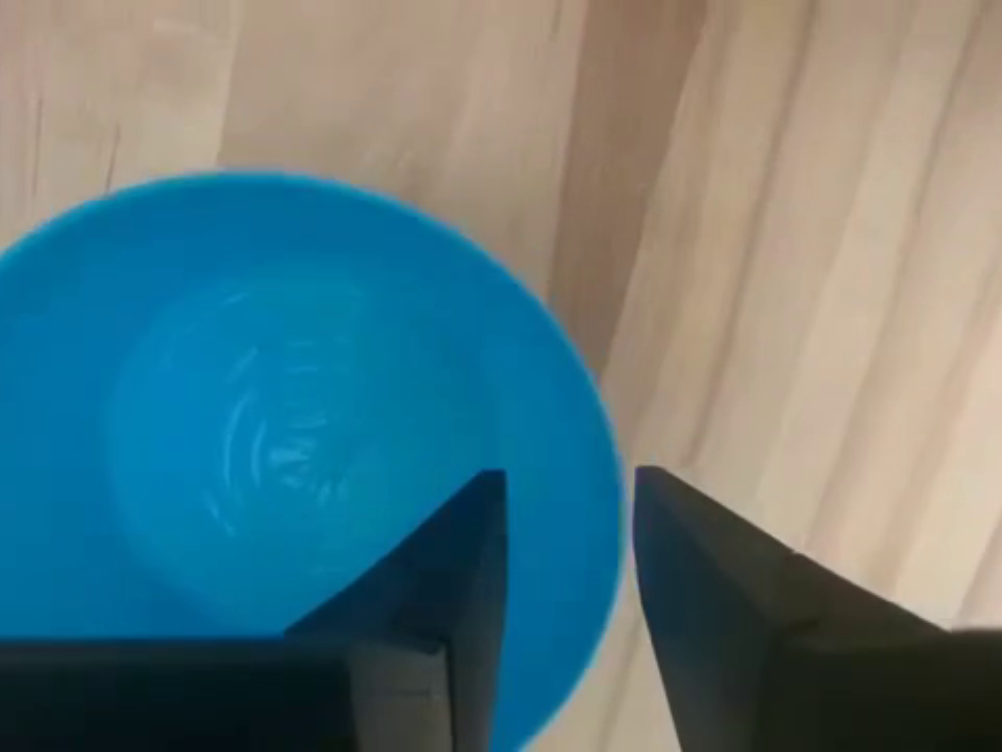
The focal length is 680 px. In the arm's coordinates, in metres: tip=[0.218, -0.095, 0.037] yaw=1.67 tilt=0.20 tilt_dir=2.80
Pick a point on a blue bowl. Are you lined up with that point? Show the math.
Blue bowl: at (226, 418)
Where the gripper would land: (553, 450)
Gap right in the picture ≈ -0.070 m
Gap up in the picture ≈ 0.003 m
Picture right, in the arm's axes = (cos(yaw), sin(yaw)) = (cos(1.67), sin(1.67)) = (-0.099, 0.995)
Picture up, in the arm's axes = (-sin(yaw), cos(yaw)) = (-0.995, -0.099)
Move = gap right × picture right + gap up × picture up = -0.070 × (-0.099, 0.995) + 0.003 × (-0.995, -0.099) = (0.004, -0.070) m
Target = tip + move = (0.218, -0.095) + (0.004, -0.070) = (0.222, -0.165) m
Distance to move = √(0.004² + (-0.070)²) = 0.070 m
Lined up (within 0.02 m)? 0.070 ≥ 0.02, so no
